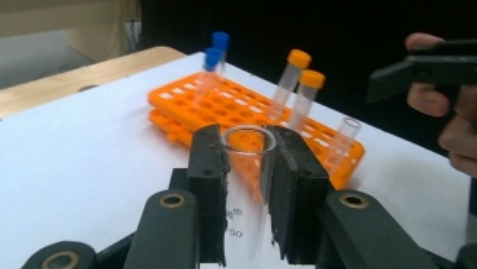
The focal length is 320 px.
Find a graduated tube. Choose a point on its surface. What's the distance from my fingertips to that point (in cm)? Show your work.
Where the fingertips would meet: at (239, 153), depth ≈ 11.2 cm
Graduated tube: at (298, 60), depth ≈ 33.2 cm
Forward = object depth - fingertip depth = 33.2 - 11.2 = 22.0 cm
Right of the fingertips ≈ 8.2 cm
Down from the fingertips ≈ -9.3 cm
Distance = √(forward² + right² + down²) = √(22.0² + 8.2² + (-9.3)²) = 25.3 cm
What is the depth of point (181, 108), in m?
0.37
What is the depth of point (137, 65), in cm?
60.3
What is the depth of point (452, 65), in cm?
23.7
